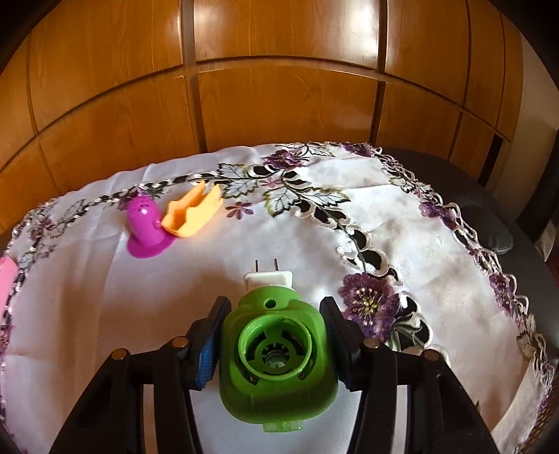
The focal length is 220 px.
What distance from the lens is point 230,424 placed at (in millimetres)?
84

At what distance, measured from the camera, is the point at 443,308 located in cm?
12.7

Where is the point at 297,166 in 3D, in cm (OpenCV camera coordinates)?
(3.1, -10.4, 27.6)

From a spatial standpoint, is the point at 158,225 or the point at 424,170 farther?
the point at 424,170

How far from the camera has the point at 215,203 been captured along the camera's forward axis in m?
0.206

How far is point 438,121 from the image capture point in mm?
410

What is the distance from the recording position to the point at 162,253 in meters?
0.170

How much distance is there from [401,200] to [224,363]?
0.843 ft

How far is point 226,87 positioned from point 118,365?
0.403 metres

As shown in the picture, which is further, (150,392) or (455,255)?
(455,255)

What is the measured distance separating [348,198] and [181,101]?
325mm

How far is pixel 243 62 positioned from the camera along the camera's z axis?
269 mm

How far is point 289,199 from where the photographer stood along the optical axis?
224 mm

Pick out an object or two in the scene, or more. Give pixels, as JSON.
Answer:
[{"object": "white embroidered cloth", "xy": [87, 297]}]

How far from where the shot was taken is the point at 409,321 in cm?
12.0

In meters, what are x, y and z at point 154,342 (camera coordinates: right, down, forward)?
(-0.079, 0.065, 0.115)

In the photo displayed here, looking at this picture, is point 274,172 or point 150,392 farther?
point 274,172

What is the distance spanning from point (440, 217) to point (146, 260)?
12.92 inches
